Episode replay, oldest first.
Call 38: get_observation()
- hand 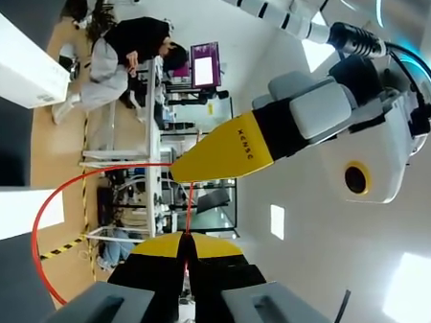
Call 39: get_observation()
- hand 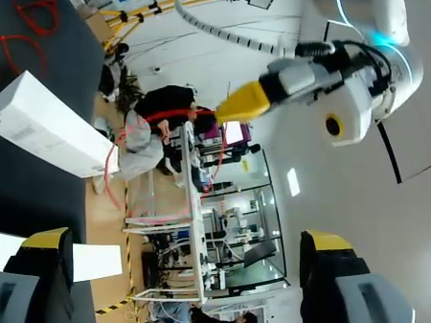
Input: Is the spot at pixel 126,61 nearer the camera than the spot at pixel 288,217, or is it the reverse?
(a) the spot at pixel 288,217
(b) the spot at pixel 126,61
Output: (b) the spot at pixel 126,61
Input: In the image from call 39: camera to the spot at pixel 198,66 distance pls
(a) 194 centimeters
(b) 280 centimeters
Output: (b) 280 centimeters
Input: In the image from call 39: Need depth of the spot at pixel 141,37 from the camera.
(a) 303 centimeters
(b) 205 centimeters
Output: (b) 205 centimeters
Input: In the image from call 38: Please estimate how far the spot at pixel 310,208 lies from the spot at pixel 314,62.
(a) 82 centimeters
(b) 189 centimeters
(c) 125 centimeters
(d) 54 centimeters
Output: (b) 189 centimeters
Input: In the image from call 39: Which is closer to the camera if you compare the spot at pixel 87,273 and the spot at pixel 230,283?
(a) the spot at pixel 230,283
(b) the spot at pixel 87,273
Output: (b) the spot at pixel 87,273
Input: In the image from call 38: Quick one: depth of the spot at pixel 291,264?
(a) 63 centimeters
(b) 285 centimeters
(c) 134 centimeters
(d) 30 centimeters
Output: (b) 285 centimeters
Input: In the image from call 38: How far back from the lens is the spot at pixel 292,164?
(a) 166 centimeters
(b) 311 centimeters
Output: (b) 311 centimeters
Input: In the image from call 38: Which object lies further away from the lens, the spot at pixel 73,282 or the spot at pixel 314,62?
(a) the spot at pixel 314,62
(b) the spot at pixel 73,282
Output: (a) the spot at pixel 314,62
